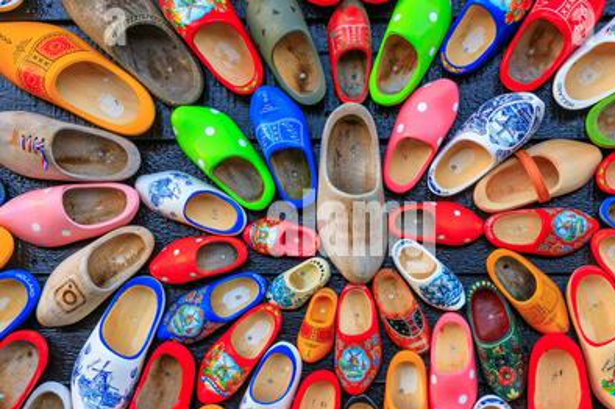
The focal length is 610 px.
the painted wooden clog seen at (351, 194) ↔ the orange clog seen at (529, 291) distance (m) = 0.327
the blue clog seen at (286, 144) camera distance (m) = 0.970
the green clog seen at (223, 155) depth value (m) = 0.984
